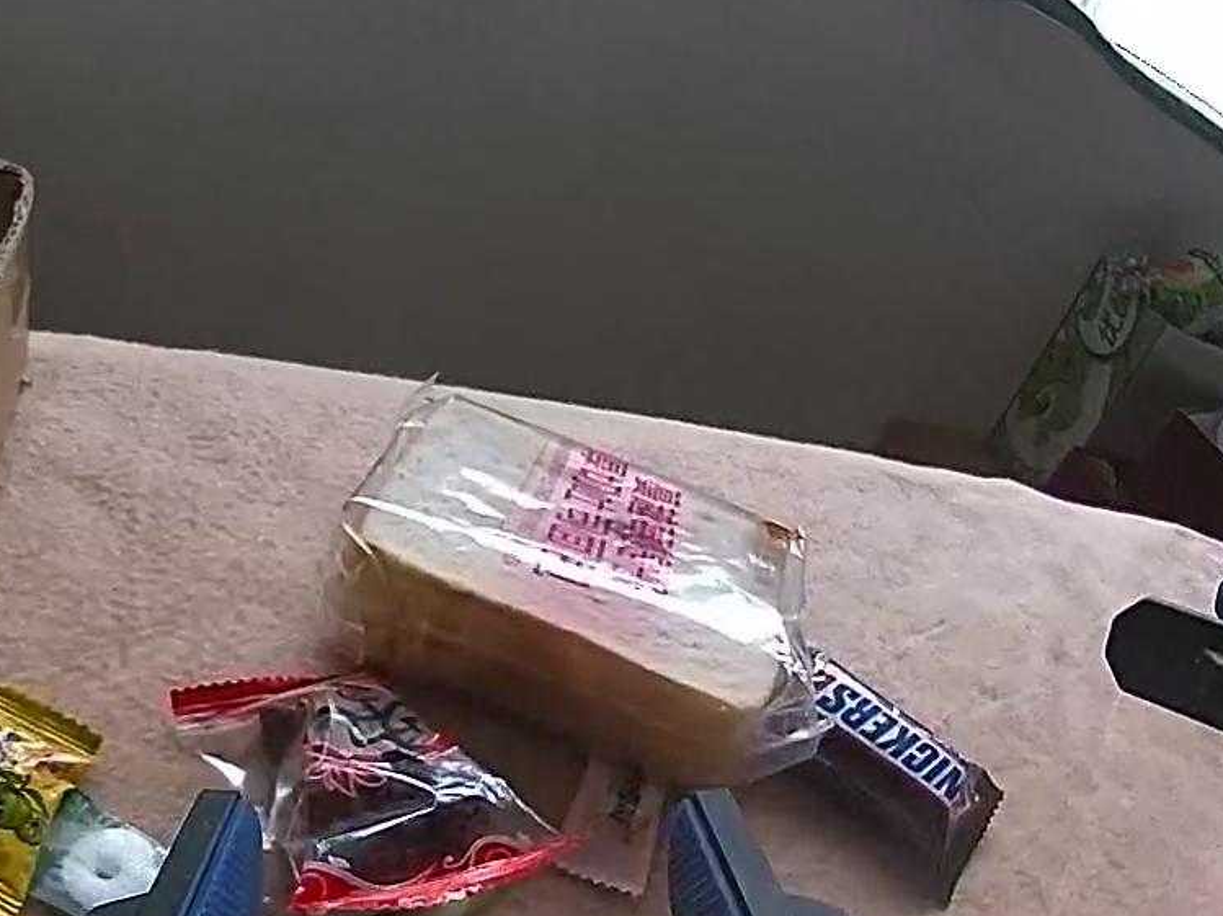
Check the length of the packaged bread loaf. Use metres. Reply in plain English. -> The estimate for the length of the packaged bread loaf is 0.11m.
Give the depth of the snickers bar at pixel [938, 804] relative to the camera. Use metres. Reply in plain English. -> Measured from the camera, the snickers bar at pixel [938, 804] is 0.23m away.
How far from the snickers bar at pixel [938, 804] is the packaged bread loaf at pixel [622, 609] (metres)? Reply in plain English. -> The 3D distance between the packaged bread loaf at pixel [622, 609] and the snickers bar at pixel [938, 804] comes to 0.10m.
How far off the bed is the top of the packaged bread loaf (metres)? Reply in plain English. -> Measured up from the bed, the highest point of the packaged bread loaf is at 0.04m.
